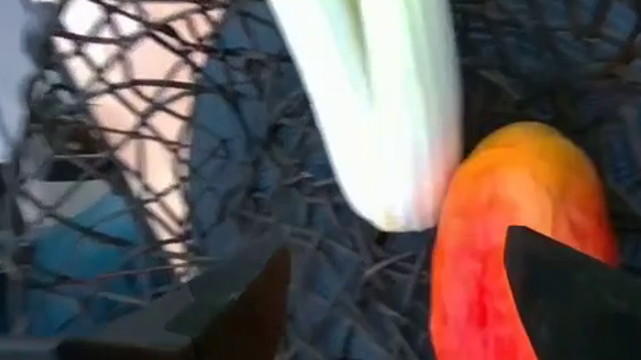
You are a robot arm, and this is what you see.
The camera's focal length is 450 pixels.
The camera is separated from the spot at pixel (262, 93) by 25.7 centimetres.
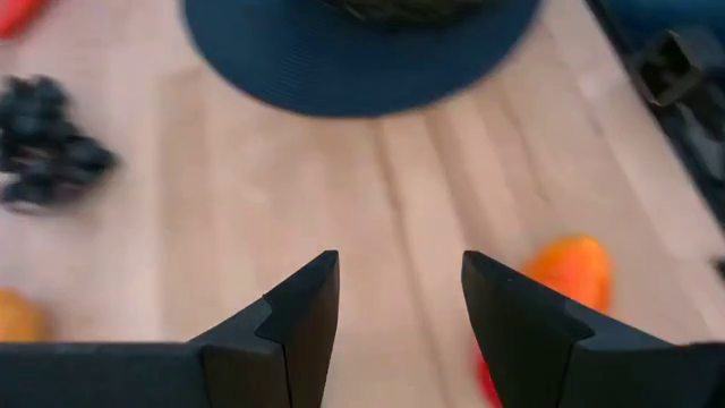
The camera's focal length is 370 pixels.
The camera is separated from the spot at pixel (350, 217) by 29.0 centimetres.
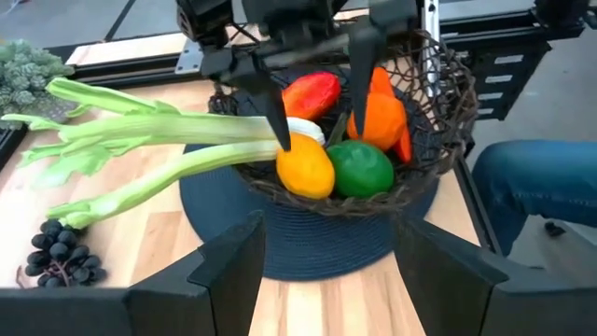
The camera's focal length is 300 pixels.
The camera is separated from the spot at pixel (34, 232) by 43.0 centimetres.
